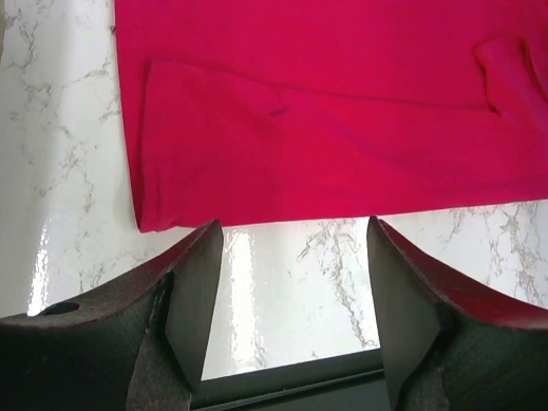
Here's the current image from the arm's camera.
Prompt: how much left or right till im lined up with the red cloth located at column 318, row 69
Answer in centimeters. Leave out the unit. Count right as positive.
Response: 2.3

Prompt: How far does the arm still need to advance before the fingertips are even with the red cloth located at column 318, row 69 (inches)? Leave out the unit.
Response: 10.1

